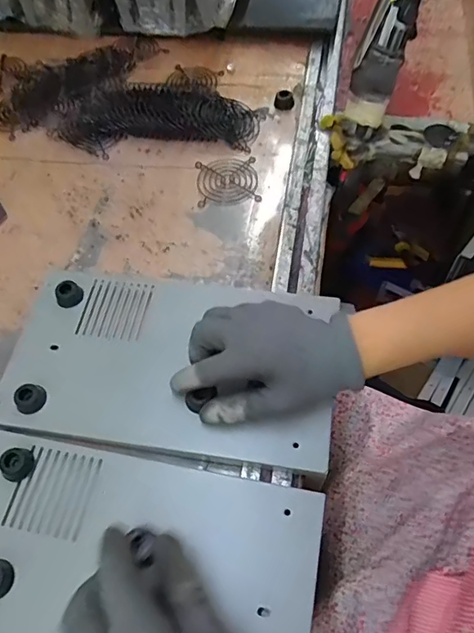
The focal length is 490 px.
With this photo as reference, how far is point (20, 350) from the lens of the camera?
0.420 metres

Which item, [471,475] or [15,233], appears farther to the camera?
[15,233]

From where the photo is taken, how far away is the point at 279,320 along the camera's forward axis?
1.232ft

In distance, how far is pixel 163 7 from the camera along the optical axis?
643 mm

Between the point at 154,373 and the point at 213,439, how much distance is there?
0.256ft

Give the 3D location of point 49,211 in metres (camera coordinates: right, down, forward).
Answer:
(-0.204, -0.113, 0.532)

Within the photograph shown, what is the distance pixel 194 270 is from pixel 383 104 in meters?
0.270

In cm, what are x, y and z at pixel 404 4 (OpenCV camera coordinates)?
(15.9, -29.5, 48.3)

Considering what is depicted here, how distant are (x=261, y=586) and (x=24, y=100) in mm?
598

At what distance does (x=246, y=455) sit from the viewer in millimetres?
367

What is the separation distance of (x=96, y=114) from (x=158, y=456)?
419 millimetres

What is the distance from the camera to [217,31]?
658mm

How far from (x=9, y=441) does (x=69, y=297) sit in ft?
0.437

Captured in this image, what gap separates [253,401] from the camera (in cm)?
35.9

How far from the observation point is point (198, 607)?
0.265m

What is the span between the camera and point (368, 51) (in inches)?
20.16

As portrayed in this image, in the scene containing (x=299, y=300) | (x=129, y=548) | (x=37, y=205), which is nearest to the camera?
(x=129, y=548)

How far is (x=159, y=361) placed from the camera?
41.1 centimetres

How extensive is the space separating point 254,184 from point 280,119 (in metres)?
0.108

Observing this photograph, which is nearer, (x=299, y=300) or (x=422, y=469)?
(x=299, y=300)

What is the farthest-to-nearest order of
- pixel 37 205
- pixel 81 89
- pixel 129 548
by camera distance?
pixel 81 89 → pixel 37 205 → pixel 129 548

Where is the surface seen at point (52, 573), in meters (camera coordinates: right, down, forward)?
(-0.128, 0.178, 0.328)

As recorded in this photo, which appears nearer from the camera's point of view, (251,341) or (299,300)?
(251,341)
